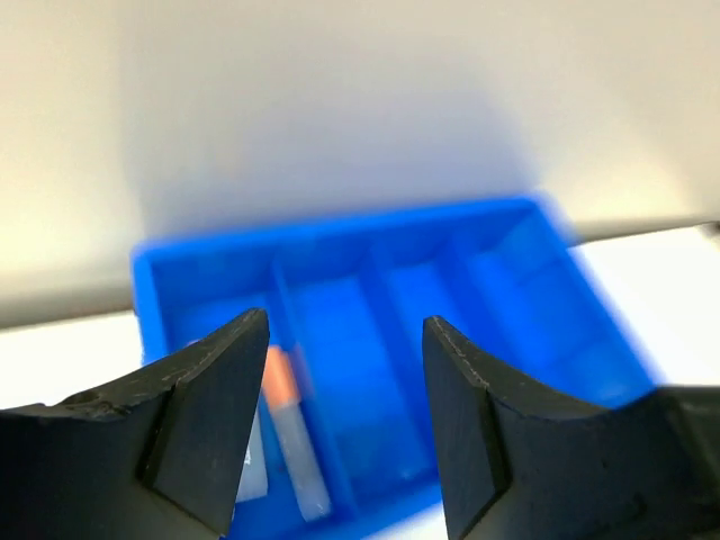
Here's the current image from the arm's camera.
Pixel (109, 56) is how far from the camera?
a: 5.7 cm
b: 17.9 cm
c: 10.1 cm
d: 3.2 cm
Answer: b
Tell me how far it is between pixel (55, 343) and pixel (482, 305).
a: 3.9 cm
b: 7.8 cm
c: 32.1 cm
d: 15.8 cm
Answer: c
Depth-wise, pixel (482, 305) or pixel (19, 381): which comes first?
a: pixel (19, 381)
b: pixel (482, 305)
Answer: a
